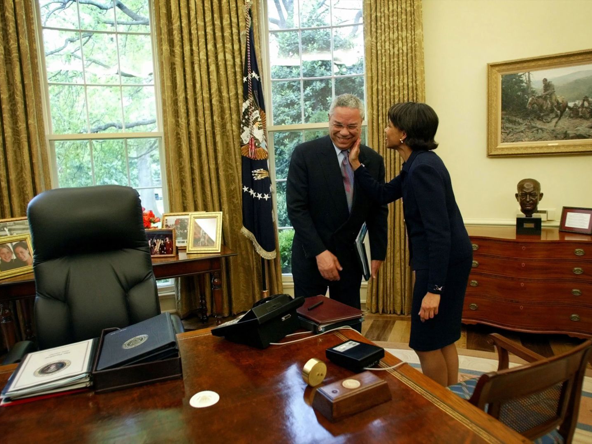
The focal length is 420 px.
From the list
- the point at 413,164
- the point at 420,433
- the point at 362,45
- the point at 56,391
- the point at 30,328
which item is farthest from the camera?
the point at 362,45

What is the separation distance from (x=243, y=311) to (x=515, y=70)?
117 inches

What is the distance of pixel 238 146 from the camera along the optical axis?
3.59 meters

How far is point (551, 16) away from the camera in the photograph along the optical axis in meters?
3.11

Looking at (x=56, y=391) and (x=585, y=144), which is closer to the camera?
(x=56, y=391)

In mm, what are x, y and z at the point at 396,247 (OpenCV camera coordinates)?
(852, 213, 3577)

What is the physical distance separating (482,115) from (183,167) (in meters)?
2.48

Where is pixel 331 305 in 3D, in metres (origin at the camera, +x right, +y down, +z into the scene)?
(0.14, 0.32, 1.63)

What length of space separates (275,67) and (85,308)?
9.00ft

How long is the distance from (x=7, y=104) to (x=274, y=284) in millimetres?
2428

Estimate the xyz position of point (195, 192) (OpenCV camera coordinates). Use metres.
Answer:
(-0.85, -0.25, 3.61)

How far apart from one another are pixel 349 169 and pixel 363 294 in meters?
2.04

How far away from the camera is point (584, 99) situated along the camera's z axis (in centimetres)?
306

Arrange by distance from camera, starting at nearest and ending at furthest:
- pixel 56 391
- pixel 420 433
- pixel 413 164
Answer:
pixel 420 433 → pixel 56 391 → pixel 413 164

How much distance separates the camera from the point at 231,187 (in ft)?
12.0

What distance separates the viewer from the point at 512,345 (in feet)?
4.52

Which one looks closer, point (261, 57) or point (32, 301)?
point (32, 301)

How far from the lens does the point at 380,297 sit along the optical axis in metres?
3.64

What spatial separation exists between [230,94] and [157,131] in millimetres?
708

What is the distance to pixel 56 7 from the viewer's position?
340 cm

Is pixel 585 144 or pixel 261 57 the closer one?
pixel 585 144

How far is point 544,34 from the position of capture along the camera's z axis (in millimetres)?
3149

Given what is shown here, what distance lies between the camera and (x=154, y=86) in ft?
11.9
